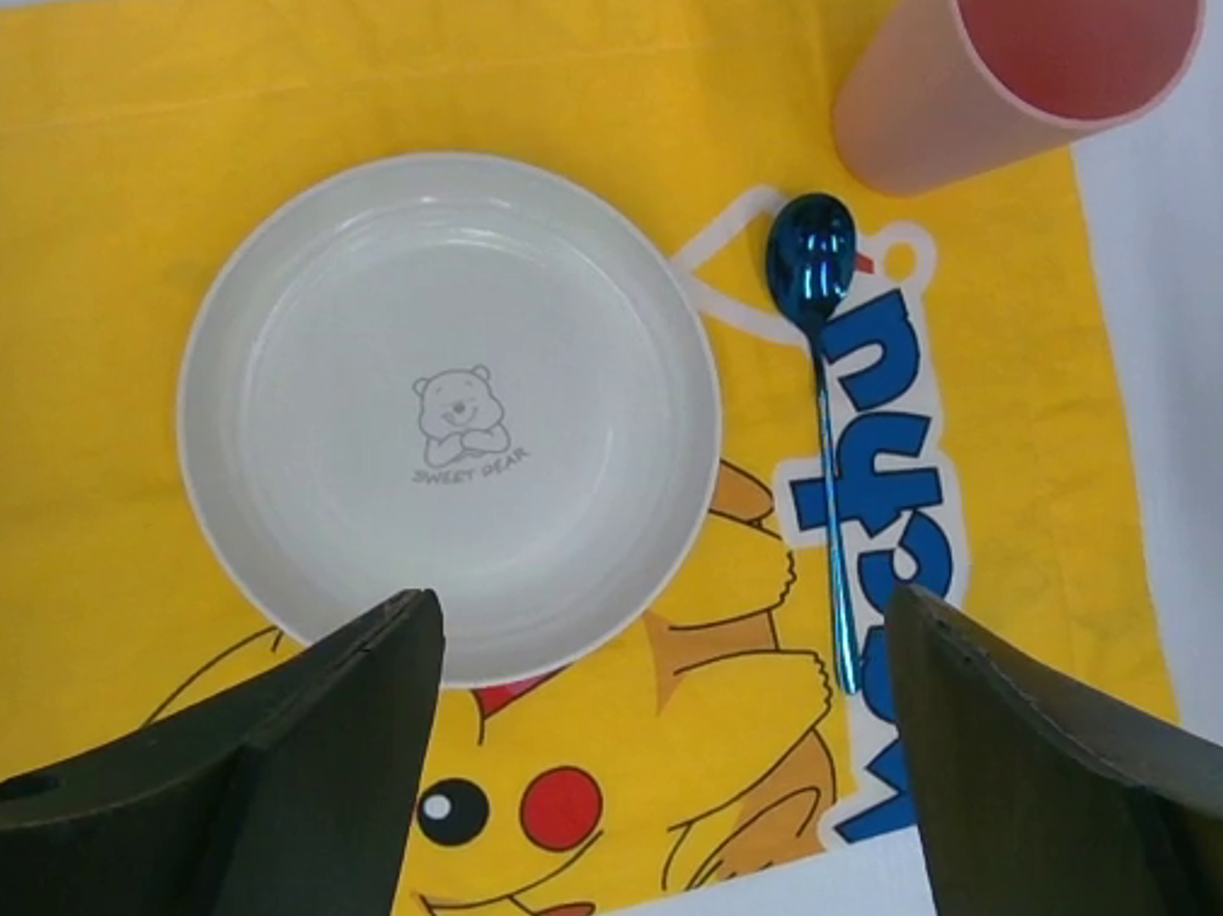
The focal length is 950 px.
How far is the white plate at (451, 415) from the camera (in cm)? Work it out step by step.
Physical size ≈ 19.9 cm
Opposite edges: (189, 340), (714, 486)
Size in the image = √((714 − 189)² + (486 − 340)²) = 545 px
Depth = focal length × physical size ÷ size in the image = 950 × 19.9 ÷ 545 = 34.7 cm
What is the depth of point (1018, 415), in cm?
42.0
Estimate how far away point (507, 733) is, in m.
0.380
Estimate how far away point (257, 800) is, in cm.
8.4
